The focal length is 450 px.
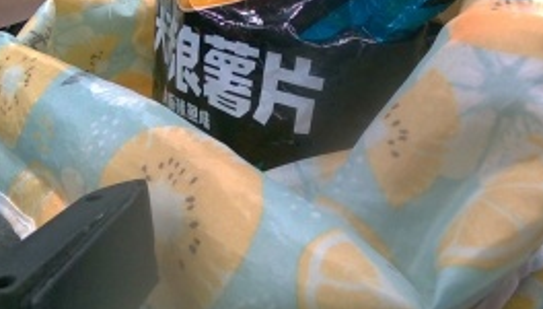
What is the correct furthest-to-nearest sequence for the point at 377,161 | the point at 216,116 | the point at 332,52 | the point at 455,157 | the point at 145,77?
the point at 145,77, the point at 216,116, the point at 332,52, the point at 377,161, the point at 455,157

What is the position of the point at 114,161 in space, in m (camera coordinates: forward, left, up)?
(0.107, 0.035, -0.002)

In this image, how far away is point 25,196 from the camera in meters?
0.142

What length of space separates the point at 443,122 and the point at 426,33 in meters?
0.061

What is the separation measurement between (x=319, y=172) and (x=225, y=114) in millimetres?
37

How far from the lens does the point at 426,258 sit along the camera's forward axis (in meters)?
0.077

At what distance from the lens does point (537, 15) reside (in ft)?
0.283

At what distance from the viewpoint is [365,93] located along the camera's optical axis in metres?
0.131

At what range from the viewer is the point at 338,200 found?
0.089m

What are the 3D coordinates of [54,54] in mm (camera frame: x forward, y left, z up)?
(218, 98, 45)

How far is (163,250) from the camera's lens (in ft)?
0.295

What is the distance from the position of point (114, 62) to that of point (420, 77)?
18.7cm

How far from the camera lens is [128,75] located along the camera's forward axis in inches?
9.75

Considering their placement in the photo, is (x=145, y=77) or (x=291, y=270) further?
(x=145, y=77)

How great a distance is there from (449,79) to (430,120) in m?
0.017

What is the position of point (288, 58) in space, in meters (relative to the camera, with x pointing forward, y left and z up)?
(0.133, -0.006, 0.028)

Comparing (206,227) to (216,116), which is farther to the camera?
(216,116)

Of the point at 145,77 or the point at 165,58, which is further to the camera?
the point at 145,77

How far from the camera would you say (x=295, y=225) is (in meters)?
0.084

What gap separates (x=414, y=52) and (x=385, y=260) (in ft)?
0.241

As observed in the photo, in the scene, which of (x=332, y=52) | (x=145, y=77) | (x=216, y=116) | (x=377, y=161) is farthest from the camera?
(x=145, y=77)

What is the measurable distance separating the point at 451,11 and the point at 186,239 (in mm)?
96

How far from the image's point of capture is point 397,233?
0.083 metres
